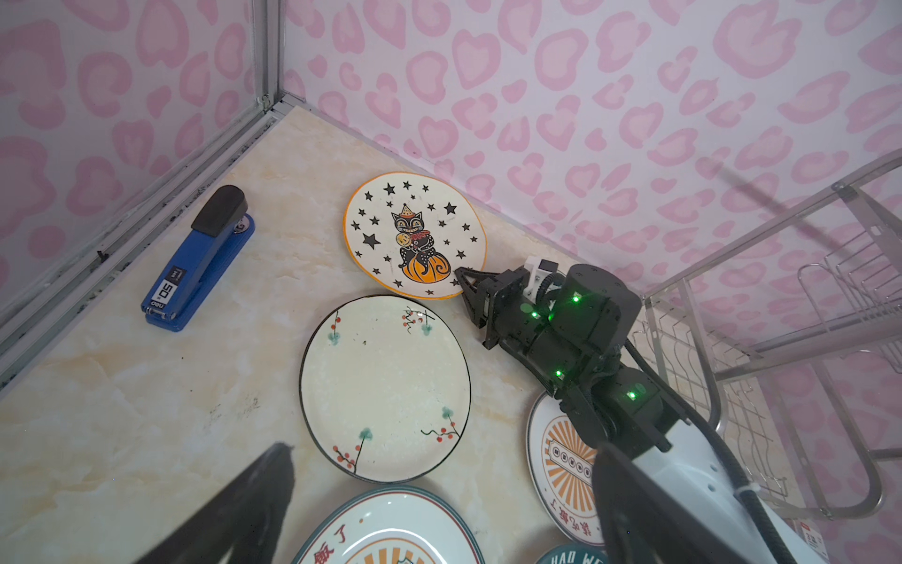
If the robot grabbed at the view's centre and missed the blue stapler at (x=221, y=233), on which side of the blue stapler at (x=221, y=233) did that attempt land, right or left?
Right.
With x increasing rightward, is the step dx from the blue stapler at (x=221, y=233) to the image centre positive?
Yes.
